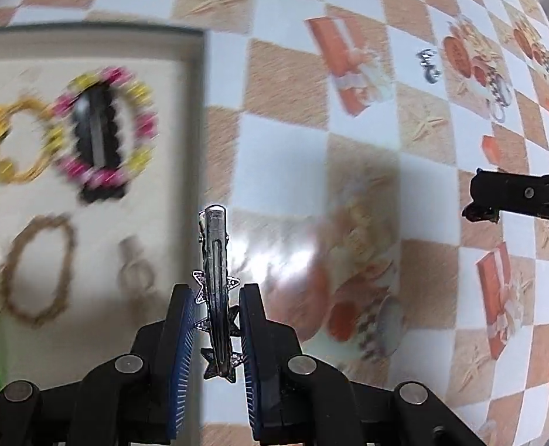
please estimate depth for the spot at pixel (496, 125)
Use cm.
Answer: Approx. 31.8 centimetres.
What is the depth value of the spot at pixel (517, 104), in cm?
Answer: Approx. 34.2 centimetres.
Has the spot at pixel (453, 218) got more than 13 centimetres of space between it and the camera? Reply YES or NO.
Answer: YES.
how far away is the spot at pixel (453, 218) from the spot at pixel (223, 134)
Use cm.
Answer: Approx. 19.4 centimetres.
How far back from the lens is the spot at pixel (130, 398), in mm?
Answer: Approx. 68 millimetres.
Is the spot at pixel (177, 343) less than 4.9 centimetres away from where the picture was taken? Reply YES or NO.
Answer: NO.
